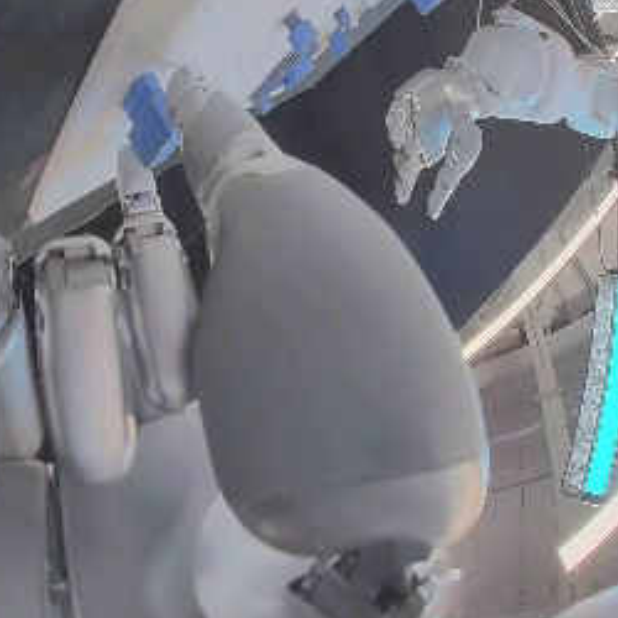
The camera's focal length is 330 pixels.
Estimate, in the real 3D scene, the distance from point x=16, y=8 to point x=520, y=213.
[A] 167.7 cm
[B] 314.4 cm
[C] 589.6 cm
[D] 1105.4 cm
A
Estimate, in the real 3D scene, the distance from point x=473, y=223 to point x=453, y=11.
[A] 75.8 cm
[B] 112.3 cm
A
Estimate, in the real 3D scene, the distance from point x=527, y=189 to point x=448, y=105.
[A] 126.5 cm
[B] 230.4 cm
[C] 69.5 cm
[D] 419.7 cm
A
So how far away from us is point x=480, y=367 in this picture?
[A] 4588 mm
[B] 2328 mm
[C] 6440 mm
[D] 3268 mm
D
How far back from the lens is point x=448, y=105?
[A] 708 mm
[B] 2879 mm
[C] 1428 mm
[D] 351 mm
D
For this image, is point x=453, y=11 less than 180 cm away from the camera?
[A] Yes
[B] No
A
